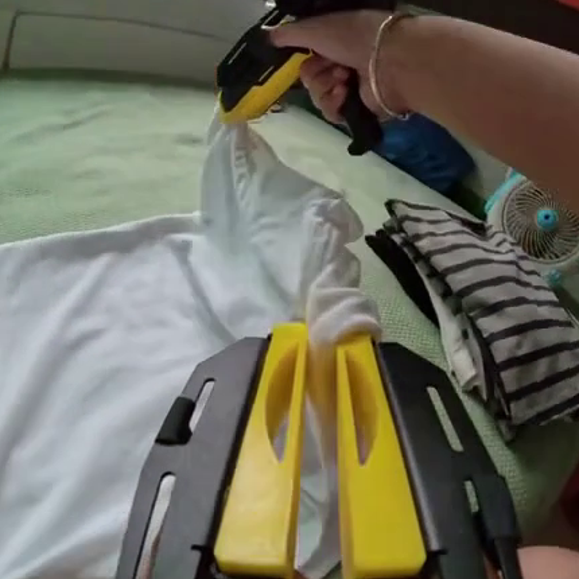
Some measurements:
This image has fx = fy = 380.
**Do you have the white t-shirt in sight? True or false?**
True.

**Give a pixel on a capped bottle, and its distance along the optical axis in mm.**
The camera can't see the capped bottle from here.

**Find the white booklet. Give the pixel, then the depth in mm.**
I don't see any white booklet in this image.

